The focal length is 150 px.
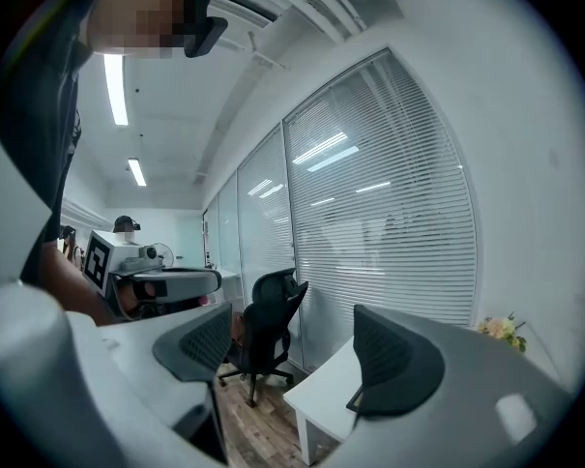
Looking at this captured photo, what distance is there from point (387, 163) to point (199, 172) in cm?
479.1

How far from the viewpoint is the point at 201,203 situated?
170.26 inches

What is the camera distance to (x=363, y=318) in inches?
2.78

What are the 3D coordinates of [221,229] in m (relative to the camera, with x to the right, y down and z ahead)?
(-1.435, -0.088, 2.789)

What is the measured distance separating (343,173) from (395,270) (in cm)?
65.1

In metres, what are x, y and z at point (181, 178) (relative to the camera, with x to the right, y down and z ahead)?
(-3.500, -1.762, 3.764)

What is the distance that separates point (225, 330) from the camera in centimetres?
7.3

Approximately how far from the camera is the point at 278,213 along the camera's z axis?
137.2cm

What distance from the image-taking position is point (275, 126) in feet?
4.542

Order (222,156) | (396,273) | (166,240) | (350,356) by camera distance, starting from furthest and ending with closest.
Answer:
(166,240) > (222,156) > (396,273) > (350,356)

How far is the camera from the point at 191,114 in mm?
1888

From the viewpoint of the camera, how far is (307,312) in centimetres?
110.9

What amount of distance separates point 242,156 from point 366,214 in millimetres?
2000

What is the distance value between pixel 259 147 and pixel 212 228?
264.5 centimetres

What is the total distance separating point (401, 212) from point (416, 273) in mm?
311

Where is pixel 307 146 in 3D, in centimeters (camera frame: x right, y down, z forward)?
(13.0, -71.9, 109.2)

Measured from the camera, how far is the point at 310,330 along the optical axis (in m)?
1.074

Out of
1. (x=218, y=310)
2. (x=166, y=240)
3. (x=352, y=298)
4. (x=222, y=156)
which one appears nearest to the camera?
(x=218, y=310)

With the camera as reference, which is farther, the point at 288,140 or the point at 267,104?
the point at 267,104

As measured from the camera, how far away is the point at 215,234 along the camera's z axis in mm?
3238

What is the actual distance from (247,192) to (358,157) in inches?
59.58

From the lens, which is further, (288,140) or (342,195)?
(288,140)

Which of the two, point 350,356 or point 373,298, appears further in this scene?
point 373,298
